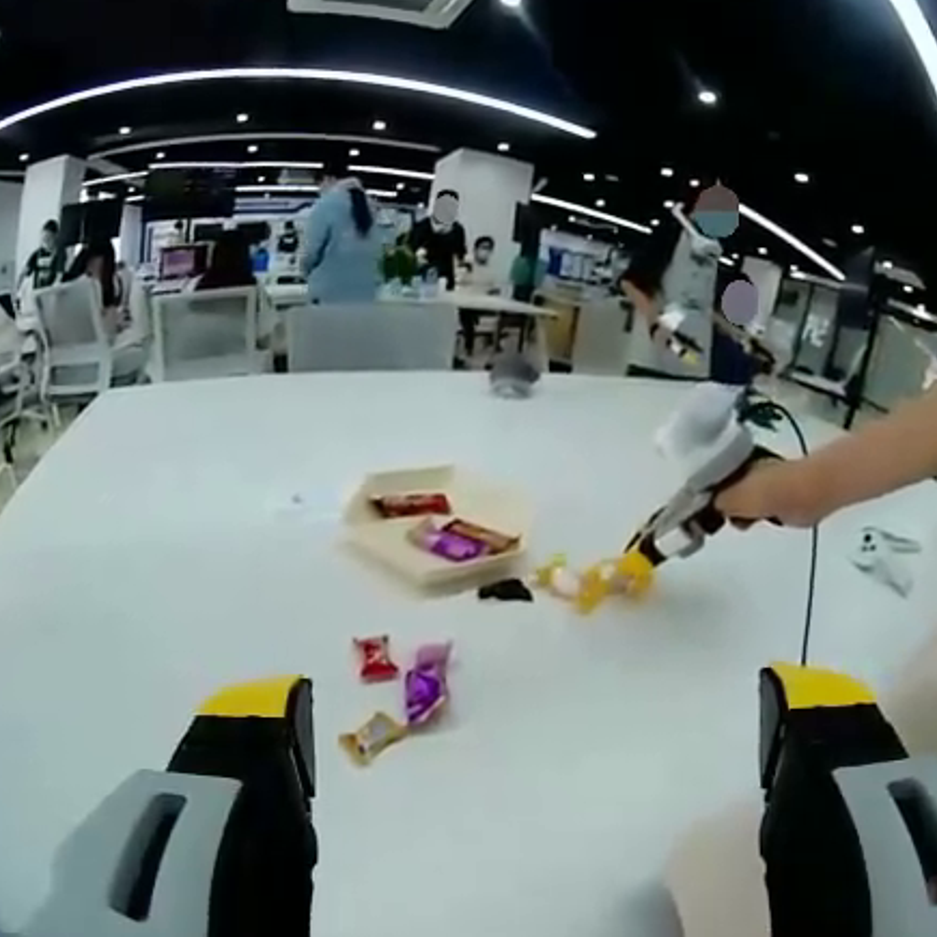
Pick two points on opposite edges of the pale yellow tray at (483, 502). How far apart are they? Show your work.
Real size: about 20.5 cm
Opposite edges: (345, 529), (528, 529)
Apparent size = 528 - 345 = 183 px
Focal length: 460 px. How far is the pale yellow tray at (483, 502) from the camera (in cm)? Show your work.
Distance from the camera = focal length * real size / apparent size = 460 * 20.5 / 183 = 51.5 cm
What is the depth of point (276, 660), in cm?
30.1
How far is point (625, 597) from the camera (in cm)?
45.6
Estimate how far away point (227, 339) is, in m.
1.510
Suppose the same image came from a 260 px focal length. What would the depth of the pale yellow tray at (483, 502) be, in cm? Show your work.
Distance from the camera = focal length * real size / apparent size = 260 * 20.5 / 183 = 29.1 cm
